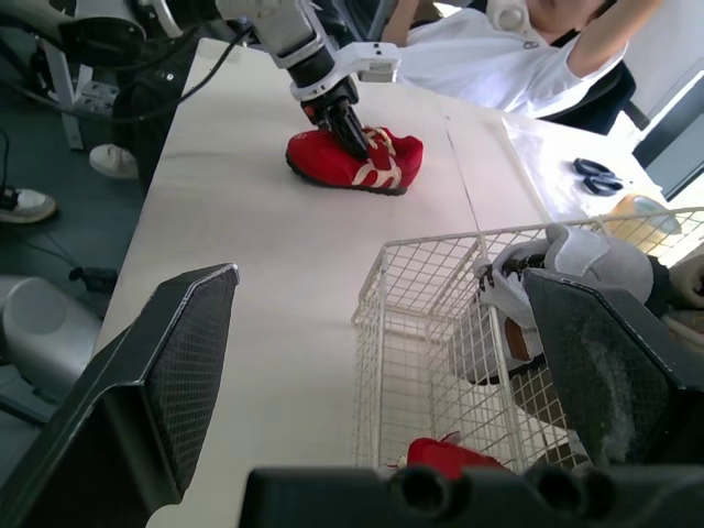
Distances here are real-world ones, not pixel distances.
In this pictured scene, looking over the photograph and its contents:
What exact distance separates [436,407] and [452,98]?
57.7 cm

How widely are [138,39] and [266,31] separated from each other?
105 mm

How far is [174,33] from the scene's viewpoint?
1.149ft

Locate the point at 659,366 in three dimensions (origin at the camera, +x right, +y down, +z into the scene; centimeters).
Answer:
(4.4, 1.5, 6.1)

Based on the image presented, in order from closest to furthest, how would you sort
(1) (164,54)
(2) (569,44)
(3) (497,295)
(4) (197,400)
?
1. (4) (197,400)
2. (3) (497,295)
3. (1) (164,54)
4. (2) (569,44)

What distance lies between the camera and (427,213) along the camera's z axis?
1.675 ft

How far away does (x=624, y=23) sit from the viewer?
783 millimetres

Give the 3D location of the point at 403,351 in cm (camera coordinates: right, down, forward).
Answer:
(4.3, 7.7, 38.0)

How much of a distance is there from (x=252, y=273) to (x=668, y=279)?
310mm

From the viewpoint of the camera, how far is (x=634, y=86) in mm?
928

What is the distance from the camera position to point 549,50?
84.9cm

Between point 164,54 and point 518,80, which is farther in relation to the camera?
point 518,80

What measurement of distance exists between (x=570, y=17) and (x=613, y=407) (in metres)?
0.968

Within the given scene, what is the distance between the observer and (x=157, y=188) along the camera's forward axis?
427 mm

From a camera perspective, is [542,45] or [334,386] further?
[542,45]

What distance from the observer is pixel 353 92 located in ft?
1.474

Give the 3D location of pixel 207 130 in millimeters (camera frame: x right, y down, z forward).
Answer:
(-173, -157, 502)

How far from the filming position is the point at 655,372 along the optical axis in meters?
0.061

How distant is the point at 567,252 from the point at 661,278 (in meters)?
0.052

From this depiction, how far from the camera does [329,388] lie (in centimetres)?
34.2

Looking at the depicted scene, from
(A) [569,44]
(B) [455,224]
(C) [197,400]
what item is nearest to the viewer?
(C) [197,400]

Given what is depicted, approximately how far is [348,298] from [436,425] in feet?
0.441

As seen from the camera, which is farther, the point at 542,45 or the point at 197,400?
the point at 542,45
